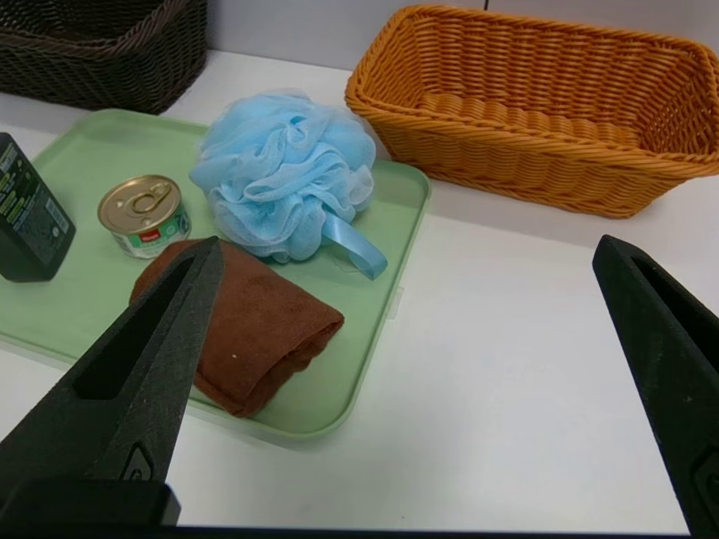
The 3D distance between the spot at pixel x=273, y=96 and the spot at pixel x=437, y=439 comes to 26.6 cm.
The spot at pixel x=440, y=44 appears at a camera distance of 49.6 cm.
The depth of the spot at pixel x=317, y=278 is 37.9 cm.
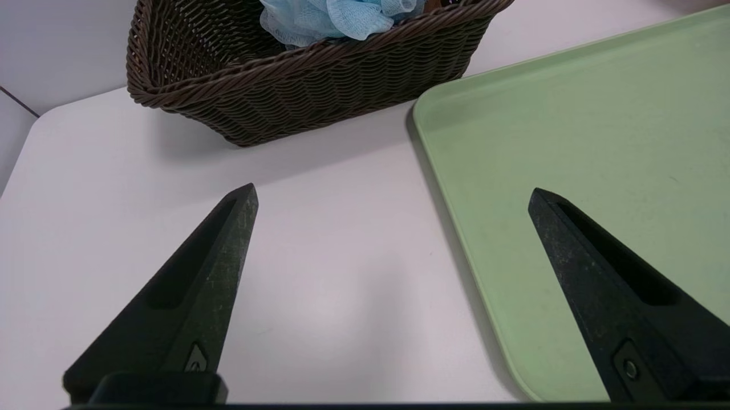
The 3D distance between the spot at pixel x=120, y=254 and the spot at pixel x=443, y=347 comes to 27.7 cm.
The spot at pixel x=443, y=347 appears at a camera distance of 22.9 cm.
The depth of the spot at pixel x=570, y=117 is 30.1 cm.
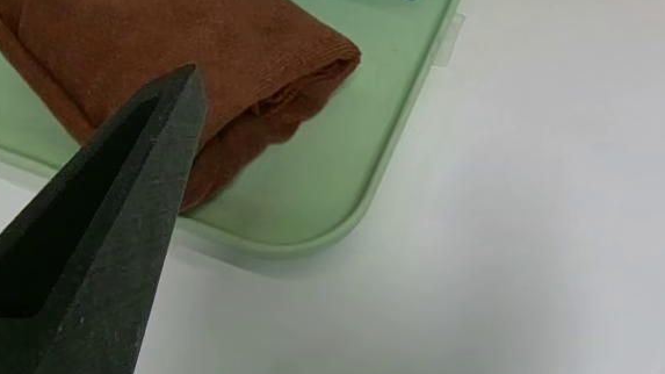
The 3D distance between the spot at pixel x=426, y=198 and the spot at pixel x=232, y=179 comes to 7.4 cm.
The spot at pixel x=344, y=49 appears at a camera distance of 27.7 cm.
The depth of the spot at pixel x=519, y=358 is 25.8 cm.
